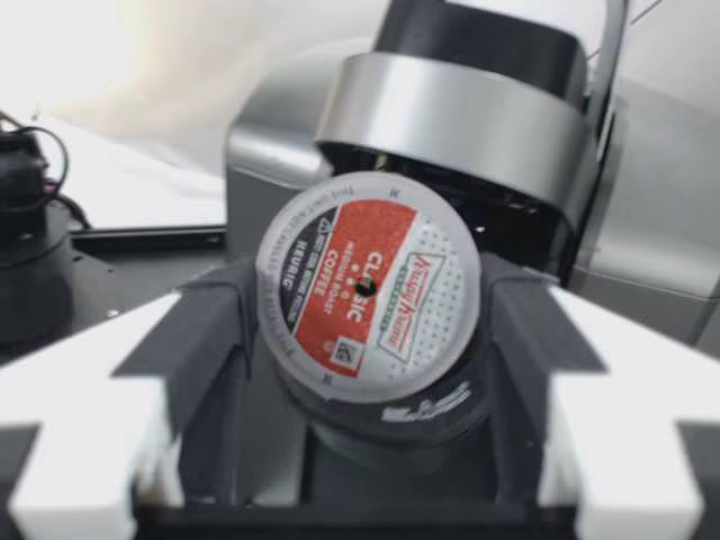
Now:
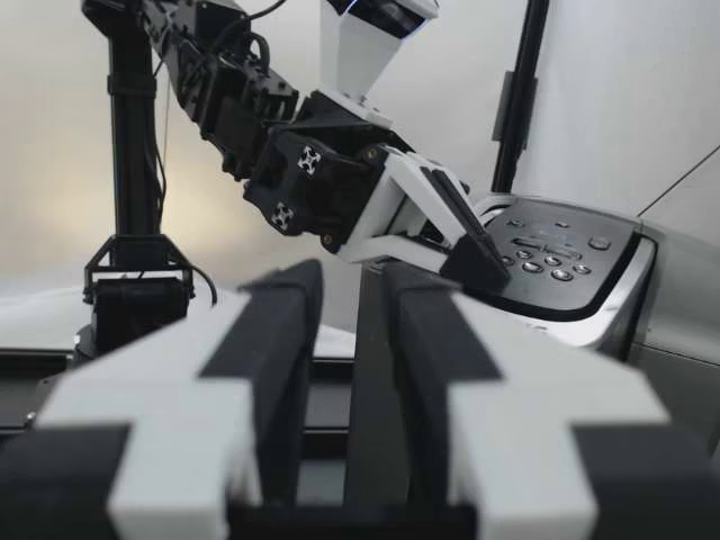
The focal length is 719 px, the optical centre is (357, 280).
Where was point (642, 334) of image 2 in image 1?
[588, 256]
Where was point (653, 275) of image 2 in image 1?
[606, 167]
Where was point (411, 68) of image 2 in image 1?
out of view
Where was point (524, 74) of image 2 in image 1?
out of view
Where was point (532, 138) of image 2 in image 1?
out of view
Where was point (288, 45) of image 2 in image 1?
out of view
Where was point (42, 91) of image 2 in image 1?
out of view
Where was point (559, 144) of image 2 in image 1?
out of view
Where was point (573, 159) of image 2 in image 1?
out of view
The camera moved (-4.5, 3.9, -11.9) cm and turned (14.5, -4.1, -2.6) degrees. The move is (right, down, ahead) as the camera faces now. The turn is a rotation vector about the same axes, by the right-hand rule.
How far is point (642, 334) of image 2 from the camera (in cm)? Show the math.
Same point in image 1: (588, 256)
Lens distortion: small
With the camera's turn undone = (588, 256) rotated by (-14.5, 4.1, 2.6) degrees = (650, 455)
Shift in y = 455 - 334 = 121 px
Pixels from centre = 455 - 280 = 175 px
Depth = (focal length * move down - pixels from centre * move ahead) / shift = (719 * 3.9 - 175 * (-11.9)) / 121 = (2804.1 - (-2082.5)) / 121 = 4886.6 / 121 = 40.4 cm
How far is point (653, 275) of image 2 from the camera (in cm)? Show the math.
Same point in image 1: (606, 167)
Lens distortion: small
With the camera's turn undone = (606, 167) rotated by (-14.5, 4.1, 2.6) degrees = (665, 362)
Shift in y = 362 - 275 = 87 px
Pixels from centre = 362 - 280 = 82 px
Depth = (focal length * move down - pixels from centre * move ahead) / shift = (719 * 3.9 - 82 * (-11.9)) / 87 = (2804.1 - (-975.8)) / 87 = 3779.9 / 87 = 43.4 cm
